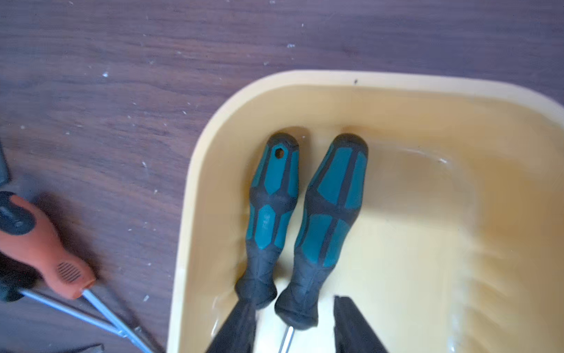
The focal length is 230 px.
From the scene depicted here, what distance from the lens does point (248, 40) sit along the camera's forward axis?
0.177 metres

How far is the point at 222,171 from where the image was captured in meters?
0.116

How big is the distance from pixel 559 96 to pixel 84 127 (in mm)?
336

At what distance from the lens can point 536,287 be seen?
4.08 inches

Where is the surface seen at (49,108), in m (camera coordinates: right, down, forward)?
(-0.199, -0.054, 0.204)

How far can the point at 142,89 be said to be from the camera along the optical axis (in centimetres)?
19.0

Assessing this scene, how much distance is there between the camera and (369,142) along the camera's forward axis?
0.493 ft

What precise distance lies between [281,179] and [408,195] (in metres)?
0.082

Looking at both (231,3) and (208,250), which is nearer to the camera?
(208,250)

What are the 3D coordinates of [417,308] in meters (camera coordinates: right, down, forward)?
(0.085, 0.077, 0.144)

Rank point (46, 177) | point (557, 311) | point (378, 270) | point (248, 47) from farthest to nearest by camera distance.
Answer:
point (46, 177) > point (248, 47) > point (378, 270) > point (557, 311)

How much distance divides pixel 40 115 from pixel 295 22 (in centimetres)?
22.8

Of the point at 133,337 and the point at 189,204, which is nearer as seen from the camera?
the point at 189,204

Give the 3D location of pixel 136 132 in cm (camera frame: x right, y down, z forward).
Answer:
(-11.6, -3.3, 18.9)

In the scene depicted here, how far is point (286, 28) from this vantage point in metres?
0.172

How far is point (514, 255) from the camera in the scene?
4.54 inches

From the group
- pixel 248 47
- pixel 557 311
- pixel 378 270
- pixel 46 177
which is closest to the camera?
pixel 557 311

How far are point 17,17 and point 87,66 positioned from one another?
0.085 meters

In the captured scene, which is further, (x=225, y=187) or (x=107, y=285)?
(x=107, y=285)

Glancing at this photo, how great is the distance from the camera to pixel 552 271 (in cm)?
9.8

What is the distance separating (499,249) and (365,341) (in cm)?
10.8

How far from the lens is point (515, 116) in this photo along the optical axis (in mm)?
89

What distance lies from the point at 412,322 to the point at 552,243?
82mm
